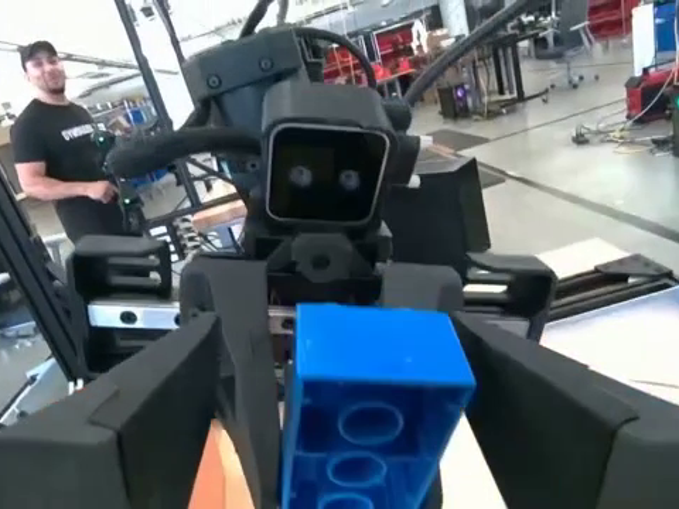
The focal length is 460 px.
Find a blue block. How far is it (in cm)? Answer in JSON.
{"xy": [384, 379], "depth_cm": 8.0}
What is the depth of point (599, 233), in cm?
246.4
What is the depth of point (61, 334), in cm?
55.0
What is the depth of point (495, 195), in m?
3.43
